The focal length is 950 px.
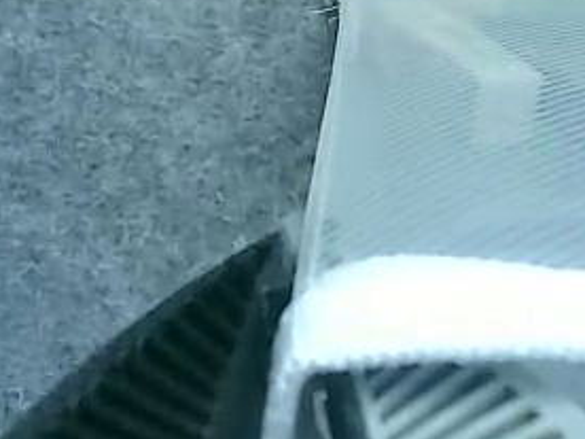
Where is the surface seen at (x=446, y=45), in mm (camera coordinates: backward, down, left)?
(-253, -47, -41)

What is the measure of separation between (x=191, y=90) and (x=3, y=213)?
0.214 ft

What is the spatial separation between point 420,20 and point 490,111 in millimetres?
31

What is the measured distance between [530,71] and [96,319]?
0.466 ft

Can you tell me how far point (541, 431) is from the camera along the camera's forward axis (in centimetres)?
9.3

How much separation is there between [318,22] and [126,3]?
5.7 centimetres

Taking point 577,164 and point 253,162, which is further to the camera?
point 253,162

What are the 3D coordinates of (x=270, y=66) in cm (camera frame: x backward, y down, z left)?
(-27.7, -4.4, 0.7)

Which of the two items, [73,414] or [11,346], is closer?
[73,414]

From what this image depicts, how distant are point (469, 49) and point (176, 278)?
4.17 inches

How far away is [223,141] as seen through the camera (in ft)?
0.915

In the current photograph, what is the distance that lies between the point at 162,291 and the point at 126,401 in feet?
0.588

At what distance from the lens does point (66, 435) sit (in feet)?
0.322

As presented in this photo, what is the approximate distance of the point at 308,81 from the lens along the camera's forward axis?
276 mm

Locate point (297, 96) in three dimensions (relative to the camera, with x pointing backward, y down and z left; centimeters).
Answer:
(-27.6, -3.6, -0.1)

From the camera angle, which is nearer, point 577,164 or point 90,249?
point 577,164

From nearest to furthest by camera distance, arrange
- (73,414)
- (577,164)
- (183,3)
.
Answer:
(73,414) → (577,164) → (183,3)

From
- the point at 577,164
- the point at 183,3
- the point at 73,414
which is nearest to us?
the point at 73,414

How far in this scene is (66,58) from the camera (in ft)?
0.924

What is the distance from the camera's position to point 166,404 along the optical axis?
104mm

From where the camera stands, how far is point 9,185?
0.933 ft

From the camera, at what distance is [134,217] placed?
0.924 ft

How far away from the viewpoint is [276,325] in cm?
11.8
